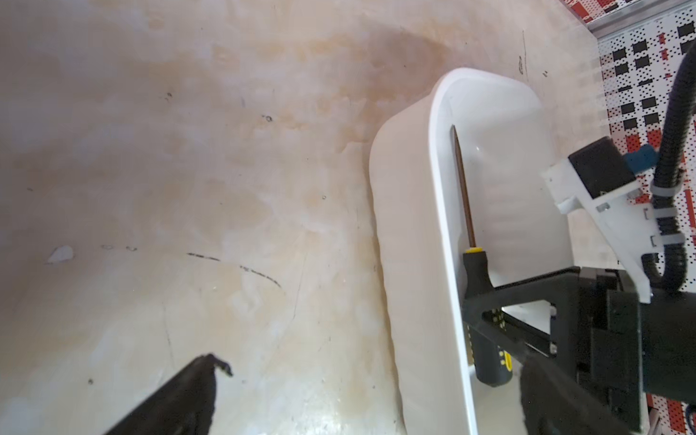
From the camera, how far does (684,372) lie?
0.161 m

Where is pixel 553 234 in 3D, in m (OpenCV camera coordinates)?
(0.170, 0.012, 0.257)

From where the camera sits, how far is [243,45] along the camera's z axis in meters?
0.177

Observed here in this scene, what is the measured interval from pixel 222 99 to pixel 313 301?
0.379 feet

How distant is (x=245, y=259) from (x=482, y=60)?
31.7cm

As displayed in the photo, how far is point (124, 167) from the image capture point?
14.1 cm

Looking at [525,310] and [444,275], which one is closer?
[444,275]

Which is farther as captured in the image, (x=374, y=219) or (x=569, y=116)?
(x=569, y=116)

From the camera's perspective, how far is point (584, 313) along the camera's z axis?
0.181 m

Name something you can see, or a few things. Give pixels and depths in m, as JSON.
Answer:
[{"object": "bin wall", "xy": [419, 256], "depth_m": 0.177}, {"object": "screwdriver", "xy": [463, 197], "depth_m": 0.280}]

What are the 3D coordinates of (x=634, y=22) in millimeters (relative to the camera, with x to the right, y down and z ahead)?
(583, -371, 592)

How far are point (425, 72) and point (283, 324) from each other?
22.3 cm

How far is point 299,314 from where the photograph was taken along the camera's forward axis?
18.5cm

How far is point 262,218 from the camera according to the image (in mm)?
176

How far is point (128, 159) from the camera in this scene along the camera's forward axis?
0.143 metres

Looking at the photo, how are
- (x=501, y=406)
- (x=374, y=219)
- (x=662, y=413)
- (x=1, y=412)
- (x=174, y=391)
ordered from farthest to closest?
(x=662, y=413)
(x=501, y=406)
(x=374, y=219)
(x=1, y=412)
(x=174, y=391)

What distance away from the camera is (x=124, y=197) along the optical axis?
14.1 centimetres

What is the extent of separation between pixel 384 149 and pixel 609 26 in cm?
75.1
